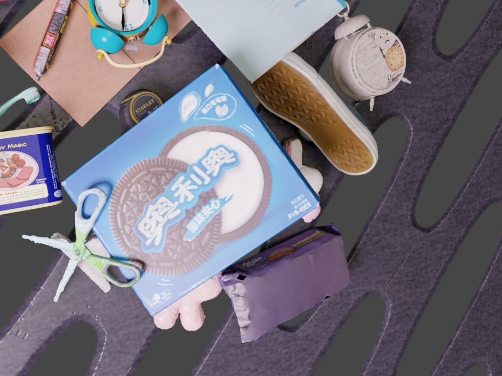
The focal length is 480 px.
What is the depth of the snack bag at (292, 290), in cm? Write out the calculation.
Endpoints: (233, 308), (345, 255)
Physical size ≈ 17.1 cm
Apparent size = √((345 − 233)² + (308 − 255)²) = 124 px
Distance from the camera = focal length × physical size / apparent size = 480 × 17.1 / 124 = 66.2 cm
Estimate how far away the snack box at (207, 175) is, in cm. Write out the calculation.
Endpoints: (107, 253), (272, 132)
Physical size ≈ 24.2 cm
Apparent size = √((272 − 107)² + (253 − 132)²) = 205 px
Distance from the camera = focal length × physical size / apparent size = 480 × 24.2 / 205 = 56.7 cm
